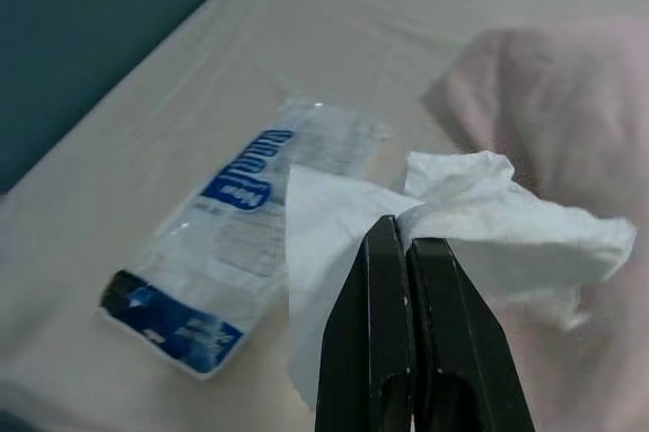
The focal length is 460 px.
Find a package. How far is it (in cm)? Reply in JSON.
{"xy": [196, 292], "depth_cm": 42.3}
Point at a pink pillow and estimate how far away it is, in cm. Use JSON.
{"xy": [603, 112], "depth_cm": 35.5}
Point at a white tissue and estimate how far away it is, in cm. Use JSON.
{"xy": [525, 248], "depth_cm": 10.5}
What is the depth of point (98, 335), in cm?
41.8
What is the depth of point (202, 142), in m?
0.586
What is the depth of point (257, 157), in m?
0.535
